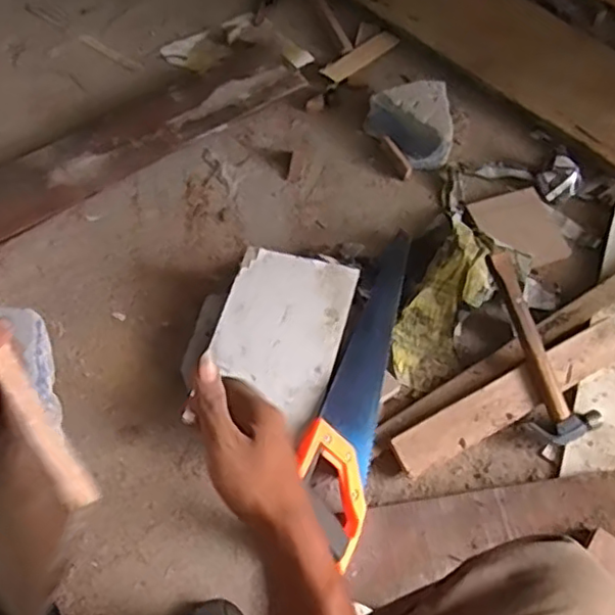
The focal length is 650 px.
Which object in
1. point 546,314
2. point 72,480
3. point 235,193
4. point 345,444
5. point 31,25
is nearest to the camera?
point 72,480

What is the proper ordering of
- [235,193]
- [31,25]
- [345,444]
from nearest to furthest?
1. [345,444]
2. [235,193]
3. [31,25]

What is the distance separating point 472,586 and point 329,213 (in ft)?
2.05

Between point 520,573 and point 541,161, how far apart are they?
732 mm

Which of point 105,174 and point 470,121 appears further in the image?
point 470,121

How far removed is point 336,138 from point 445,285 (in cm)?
34.1

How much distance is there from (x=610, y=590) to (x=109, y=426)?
0.57 m

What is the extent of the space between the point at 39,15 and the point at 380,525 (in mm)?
1071

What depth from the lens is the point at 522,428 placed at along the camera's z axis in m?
0.81

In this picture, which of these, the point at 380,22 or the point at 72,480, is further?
the point at 380,22

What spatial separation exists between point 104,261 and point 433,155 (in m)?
0.52

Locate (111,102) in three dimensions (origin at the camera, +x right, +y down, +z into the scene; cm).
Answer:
(-32.5, -34.1, 107.3)

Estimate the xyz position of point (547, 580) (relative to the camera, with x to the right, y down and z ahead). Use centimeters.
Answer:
(16.7, 19.1, 45.1)

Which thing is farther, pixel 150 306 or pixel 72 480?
pixel 150 306

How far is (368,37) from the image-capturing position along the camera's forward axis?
3.797 ft

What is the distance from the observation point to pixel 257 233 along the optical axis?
38.12 inches

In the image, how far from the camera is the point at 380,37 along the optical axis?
115.6 cm

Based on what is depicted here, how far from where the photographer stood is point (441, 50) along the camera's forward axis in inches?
44.88

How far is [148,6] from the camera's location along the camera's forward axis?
1184 mm

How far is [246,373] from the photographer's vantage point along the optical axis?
756mm

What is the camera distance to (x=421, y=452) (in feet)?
2.52

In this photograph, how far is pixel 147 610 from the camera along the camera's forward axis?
27.62 inches

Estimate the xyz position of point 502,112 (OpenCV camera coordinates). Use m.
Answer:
(0.328, -0.328, 1.088)
